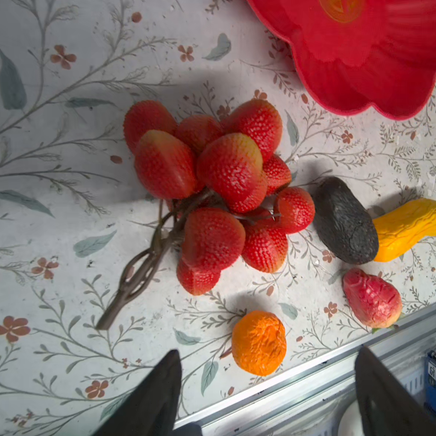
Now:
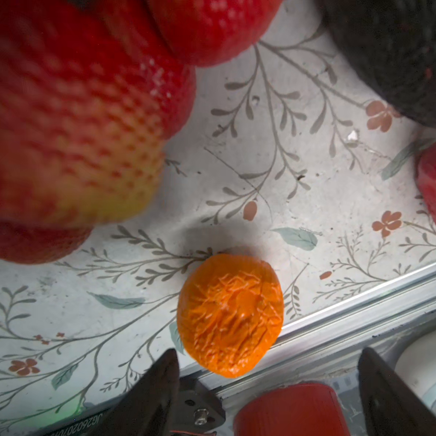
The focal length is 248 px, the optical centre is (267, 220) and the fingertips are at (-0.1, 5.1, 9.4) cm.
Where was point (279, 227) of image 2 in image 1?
[281, 302]
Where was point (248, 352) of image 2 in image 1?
[274, 358]
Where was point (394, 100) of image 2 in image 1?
[334, 250]
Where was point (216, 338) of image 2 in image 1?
[261, 347]
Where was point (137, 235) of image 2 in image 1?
[215, 295]
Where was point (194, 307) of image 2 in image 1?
[251, 329]
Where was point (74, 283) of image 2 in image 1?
[170, 320]
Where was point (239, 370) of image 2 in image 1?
[268, 369]
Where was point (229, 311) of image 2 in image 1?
[265, 336]
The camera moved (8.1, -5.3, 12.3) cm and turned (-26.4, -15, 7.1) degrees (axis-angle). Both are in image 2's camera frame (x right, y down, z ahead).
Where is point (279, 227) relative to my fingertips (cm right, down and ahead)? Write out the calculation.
Same point in image 1: (281, 302)
Lens distortion: small
Corrected for the turn = (281, 302) rotated by (26.4, 15, -7.1) degrees = (351, 179)
Parallax in x = 351 - 279 = 72 px
Pixels from centre = 351 - 267 = 84 px
Depth = (focal length * move right - pixels from centre * move ahead) / parallax = (248 * 8.1 - 84 * 12.3) / 72 = (2008.8 - 1033.2) / 72 = 975.6 / 72 = 13.6 cm
Right of the camera = (x - centre x) * depth / focal length = (279 - 267) * 13.6 / 248 = 0.7 cm
Down from the camera = (y - centre y) * depth / focal length = (227 - 220) * 13.6 / 248 = 0.4 cm
Offset = (right, down, depth) - fingertips = (0.7, 0.4, 13.6) - (-0.1, 5.1, 9.4) = (0.8, -4.7, 4.2) cm
Between the fingers? no
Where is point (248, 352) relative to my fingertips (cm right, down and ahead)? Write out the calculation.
Same point in image 1: (274, 358)
Lens distortion: small
Corrected for the turn = (274, 358) rotated by (26.4, 15, -7.1) degrees = (346, 229)
Parallax in y = 229 - 352 = -123 px
Pixels from centre = 229 - 220 = 9 px
Depth = (focal length * move down - pixels from centre * move ahead) / parallax = (248 * (-5.3) - 9 * 12.3) / (-123) = (-1314.4 - 110.7) / (-123) = -1425.1 / (-123) = 11.6 cm
Right of the camera ≈ -0.9 cm
Down from the camera ≈ 5.7 cm
Offset = (right, down, depth) - fingertips = (-0.9, 5.7, 11.6) - (-0.1, 5.1, 9.4) = (-0.8, 0.6, 2.2) cm
Between the fingers? no
